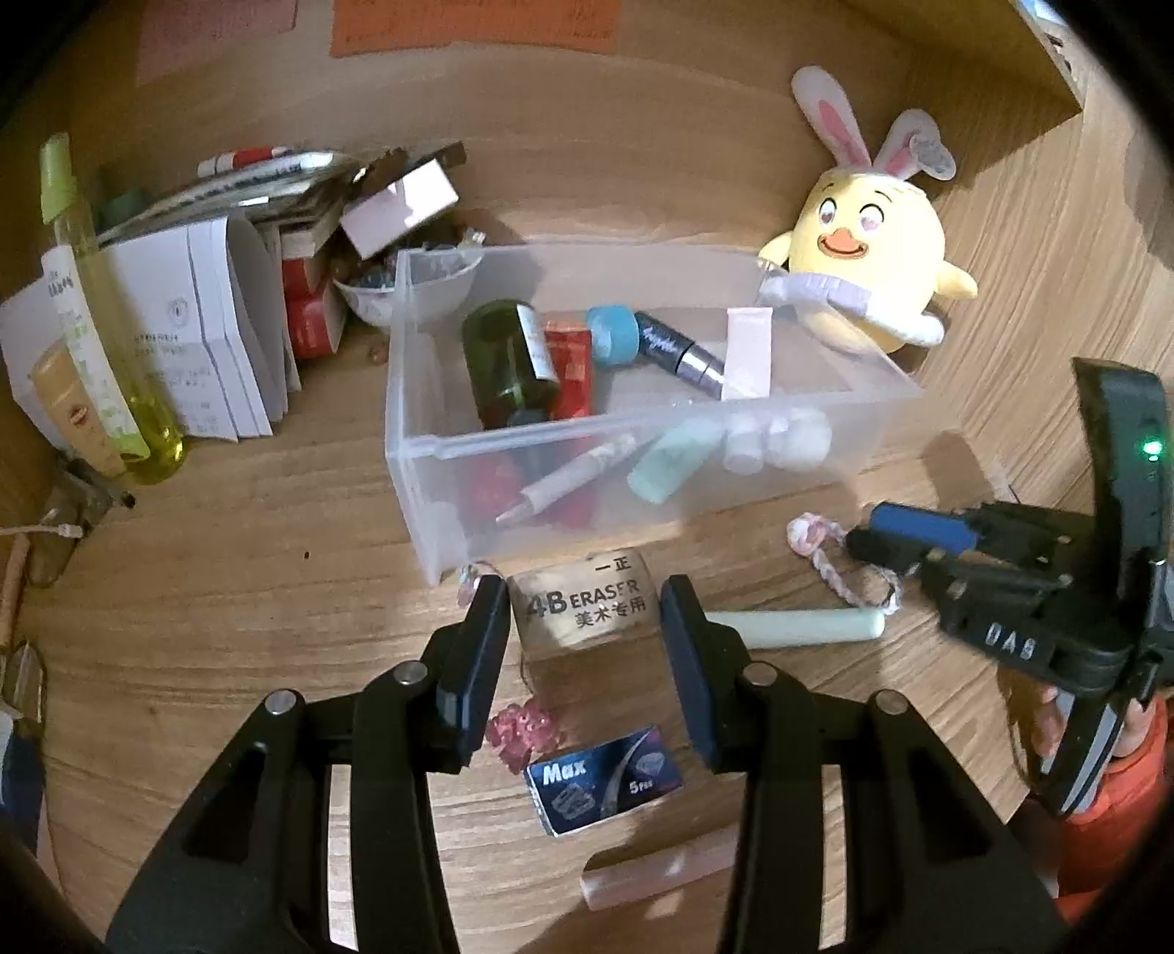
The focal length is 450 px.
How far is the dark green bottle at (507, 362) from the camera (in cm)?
21.1
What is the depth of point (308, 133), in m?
0.211
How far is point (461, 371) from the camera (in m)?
0.269
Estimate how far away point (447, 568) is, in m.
0.179
